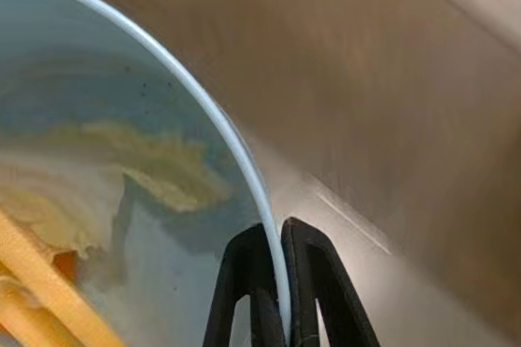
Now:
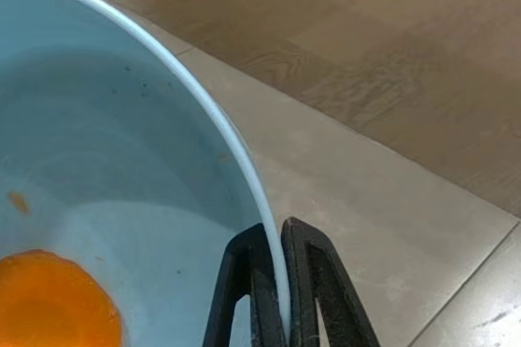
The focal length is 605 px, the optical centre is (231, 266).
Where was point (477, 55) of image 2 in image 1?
[290, 17]
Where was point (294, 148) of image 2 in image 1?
hidden
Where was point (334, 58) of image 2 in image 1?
out of view
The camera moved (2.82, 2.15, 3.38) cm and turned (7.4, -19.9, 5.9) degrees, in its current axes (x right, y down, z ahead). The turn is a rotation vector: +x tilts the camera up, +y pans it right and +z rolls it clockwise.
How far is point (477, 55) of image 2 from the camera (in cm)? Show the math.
In image 1: (290, 17)
Lens distortion: small
Without the rotation = (290, 17) rotated by (-7.4, 19.9, -5.9) degrees = (486, 71)
Disparity in y = 71 - 55 = 16 px
Pixels from centre = 71 - 266 = -195 px
Depth = (focal length * move down - pixels from centre * move ahead) / disparity = (605 * 2.15 - (-195) * 3.38) / 16 = (1300.75 - (-659.1)) / 16 = 1959.85 / 16 = 122.5 cm
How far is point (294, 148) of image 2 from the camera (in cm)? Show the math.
In image 1: hidden, so can't triangulate
Estimated depth: about 92.8 cm
